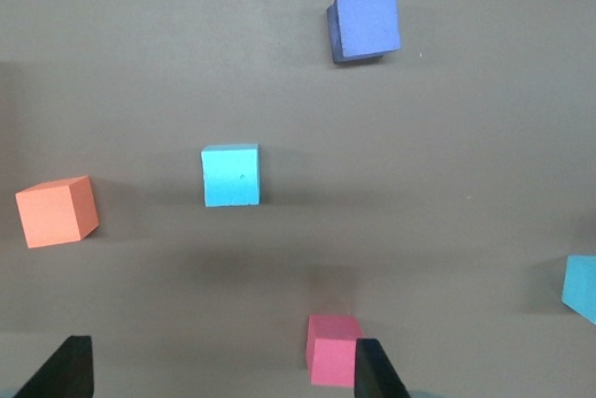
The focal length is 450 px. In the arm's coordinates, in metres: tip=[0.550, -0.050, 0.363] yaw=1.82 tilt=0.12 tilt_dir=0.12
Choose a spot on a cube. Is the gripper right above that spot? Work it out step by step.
Cube: pixel (333, 335)
Spot straight below the gripper: (248, 178)
Error right in the image: about 0.094 m
Error up in the image: about -0.189 m
Image right, in the arm's axes = (cos(yaw), sin(yaw)) = (cos(1.82), sin(1.82)) = (-0.247, 0.969)
Image up, in the arm's axes = (-sin(yaw), cos(yaw)) = (-0.969, -0.247)
Move = error right * image right + error up * image up = 0.094 * (-0.247, 0.969) + (-0.189) * (-0.969, -0.247) = (0.160, 0.138) m
Target = tip + move = (0.550, -0.050) + (0.160, 0.138) = (0.710, 0.088) m
Distance to move = sqrt(0.160^2 + 0.138^2) = 0.211 m
Lined up (within 0.02 m)? 0.211 >= 0.02, so no
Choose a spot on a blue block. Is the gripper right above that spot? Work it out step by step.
Blue block: pixel (363, 20)
Spot straight below the gripper: (248, 178)
Error right in the image: about 0.117 m
Error up in the image: about 0.157 m
Image right, in the arm's axes = (cos(yaw), sin(yaw)) = (cos(1.82), sin(1.82)) = (-0.247, 0.969)
Image up, in the arm's axes = (-sin(yaw), cos(yaw)) = (-0.969, -0.247)
Move = error right * image right + error up * image up = 0.117 * (-0.247, 0.969) + 0.157 * (-0.969, -0.247) = (-0.181, 0.075) m
Target = tip + move = (0.550, -0.050) + (-0.181, 0.075) = (0.369, 0.025) m
Distance to move = sqrt((-0.181)^2 + 0.075^2) = 0.196 m
Lined up (within 0.02 m)? 0.196 >= 0.02, so no
